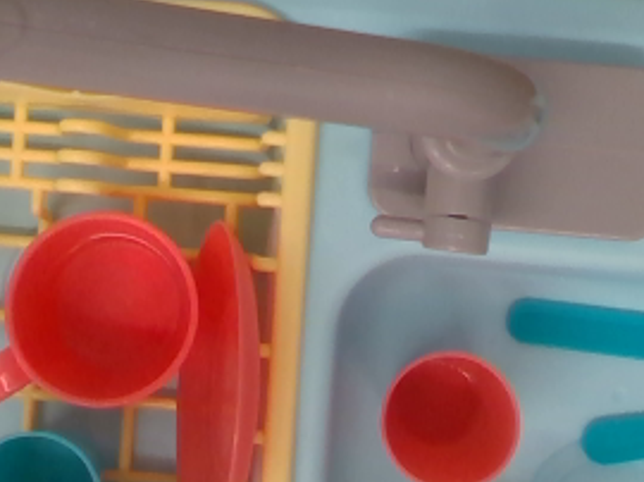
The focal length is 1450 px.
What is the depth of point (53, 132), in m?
0.457
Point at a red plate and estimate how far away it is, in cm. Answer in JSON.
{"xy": [223, 368], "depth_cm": 42.0}
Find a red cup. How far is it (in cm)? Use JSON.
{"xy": [101, 313], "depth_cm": 47.6}
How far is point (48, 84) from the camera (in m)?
0.251
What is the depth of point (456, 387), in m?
0.482
